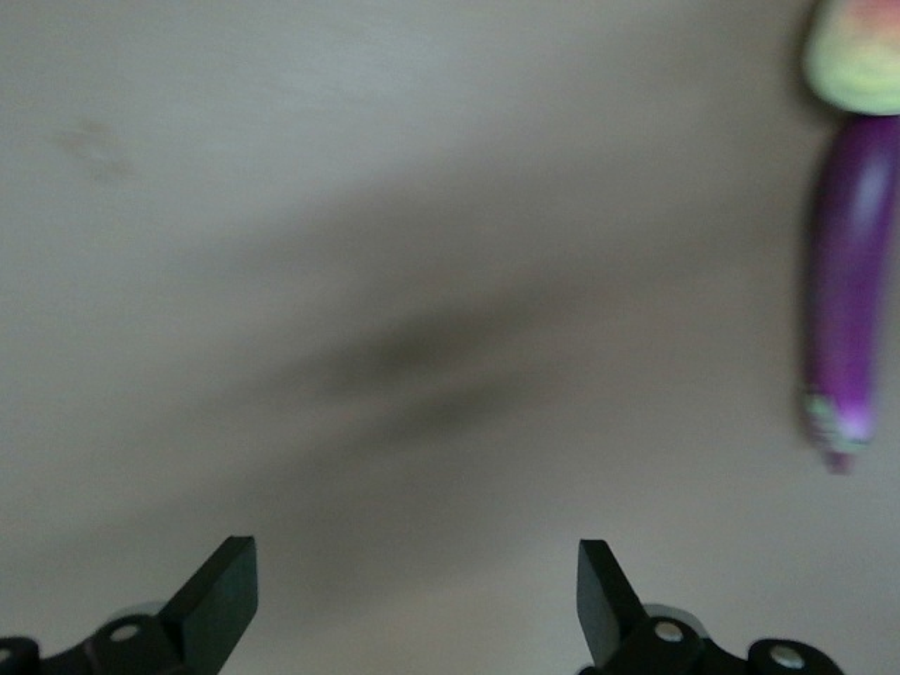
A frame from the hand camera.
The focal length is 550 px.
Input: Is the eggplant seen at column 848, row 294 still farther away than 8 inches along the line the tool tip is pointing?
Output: no
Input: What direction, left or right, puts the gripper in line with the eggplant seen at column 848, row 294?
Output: right
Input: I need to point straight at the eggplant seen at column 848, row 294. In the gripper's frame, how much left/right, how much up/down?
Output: 9.6 inches right, then 3.0 inches up
